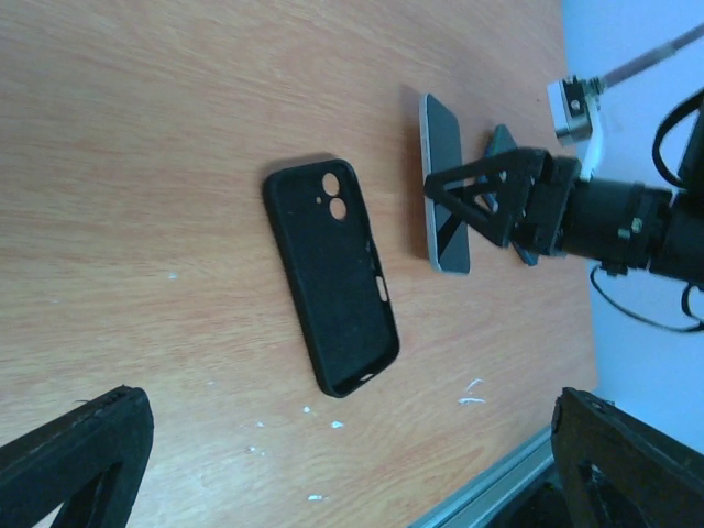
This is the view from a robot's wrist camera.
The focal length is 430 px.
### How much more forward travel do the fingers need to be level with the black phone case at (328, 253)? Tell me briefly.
That'd be 7.5 inches.

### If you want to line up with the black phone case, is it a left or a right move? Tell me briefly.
left

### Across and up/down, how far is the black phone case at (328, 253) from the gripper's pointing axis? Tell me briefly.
The gripper should go 0.7 inches left and 2.0 inches down.

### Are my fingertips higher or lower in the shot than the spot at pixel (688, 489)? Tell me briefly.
The fingertips are higher in the shot.

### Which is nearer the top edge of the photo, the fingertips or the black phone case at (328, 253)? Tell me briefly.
The black phone case at (328, 253) is closer to the top edge than the fingertips.

